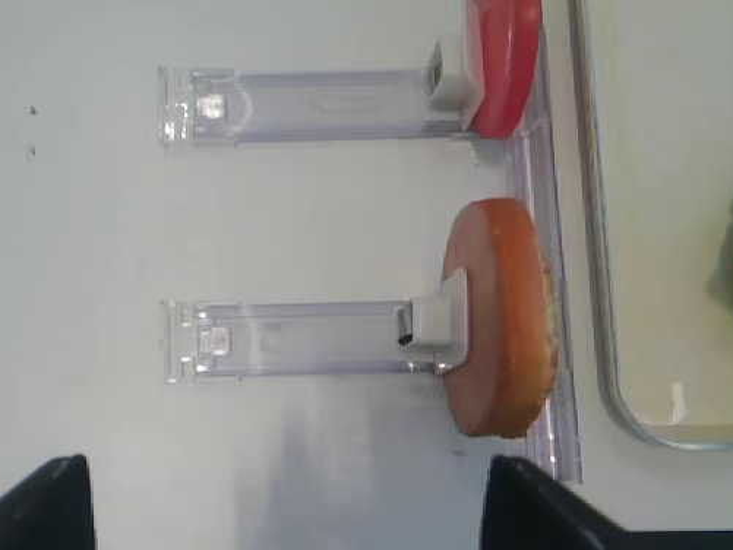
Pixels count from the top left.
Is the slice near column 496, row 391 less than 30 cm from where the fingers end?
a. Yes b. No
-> a
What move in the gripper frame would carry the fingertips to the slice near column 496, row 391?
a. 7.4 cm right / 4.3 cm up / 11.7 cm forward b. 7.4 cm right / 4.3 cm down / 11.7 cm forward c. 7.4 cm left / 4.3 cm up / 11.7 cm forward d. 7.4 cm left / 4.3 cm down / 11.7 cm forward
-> b
